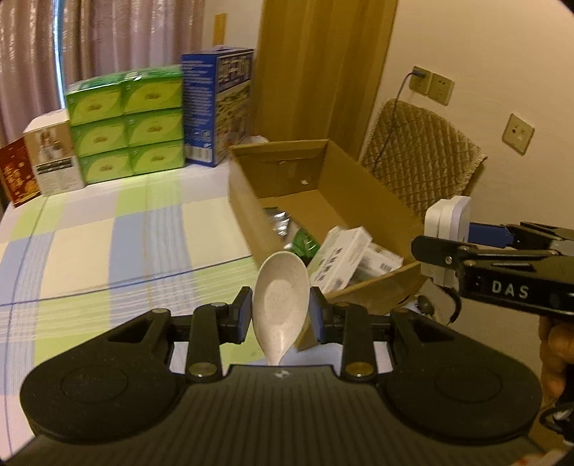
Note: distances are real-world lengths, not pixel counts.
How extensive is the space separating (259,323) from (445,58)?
0.91 metres

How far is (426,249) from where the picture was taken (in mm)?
176

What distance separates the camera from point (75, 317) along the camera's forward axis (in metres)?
0.30

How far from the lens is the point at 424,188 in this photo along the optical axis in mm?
752

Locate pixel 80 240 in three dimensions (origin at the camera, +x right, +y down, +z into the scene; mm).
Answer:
(-386, 24, 406)

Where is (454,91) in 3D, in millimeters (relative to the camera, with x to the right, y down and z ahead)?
(530, -421, 619)

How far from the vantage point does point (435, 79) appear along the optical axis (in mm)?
660

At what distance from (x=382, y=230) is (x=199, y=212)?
0.34 meters

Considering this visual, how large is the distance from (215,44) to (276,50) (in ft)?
1.37

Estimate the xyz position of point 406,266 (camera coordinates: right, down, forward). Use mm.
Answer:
(145, 44, 289)

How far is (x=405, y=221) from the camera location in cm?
38.2

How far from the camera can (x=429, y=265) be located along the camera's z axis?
18.5cm

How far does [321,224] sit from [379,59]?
0.72 meters

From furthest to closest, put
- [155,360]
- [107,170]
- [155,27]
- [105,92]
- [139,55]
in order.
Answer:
[139,55], [155,27], [107,170], [105,92], [155,360]

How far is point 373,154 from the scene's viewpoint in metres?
0.90

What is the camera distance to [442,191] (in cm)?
69.4

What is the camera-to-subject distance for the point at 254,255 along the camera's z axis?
426 mm

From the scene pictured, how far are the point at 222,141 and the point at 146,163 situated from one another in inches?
7.69

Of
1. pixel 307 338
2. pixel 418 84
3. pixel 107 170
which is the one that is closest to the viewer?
pixel 307 338

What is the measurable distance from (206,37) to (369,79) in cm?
81.5

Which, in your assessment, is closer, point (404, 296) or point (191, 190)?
point (404, 296)

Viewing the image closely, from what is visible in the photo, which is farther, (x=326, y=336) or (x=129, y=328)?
(x=326, y=336)

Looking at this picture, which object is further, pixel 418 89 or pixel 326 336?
pixel 418 89
